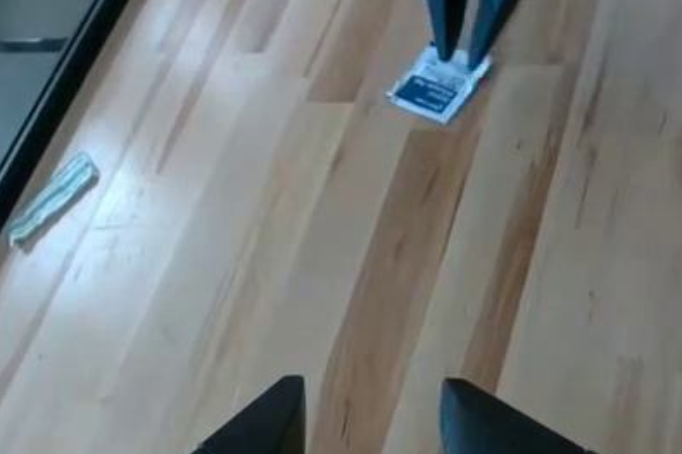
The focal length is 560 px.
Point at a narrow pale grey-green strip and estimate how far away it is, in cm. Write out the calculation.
Location: (54, 199)
Endpoints: (9, 244), (92, 161)
Apparent span = sqrt((92 - 9)^2 + (244 - 161)^2) = 117 px
Actual span ≈ 9.3 cm
Depth = focal length * actual span / apparent span = 560 * 9.3 / 117 = 44.5 cm
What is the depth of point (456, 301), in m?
0.287
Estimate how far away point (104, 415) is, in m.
0.343
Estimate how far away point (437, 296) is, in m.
0.291
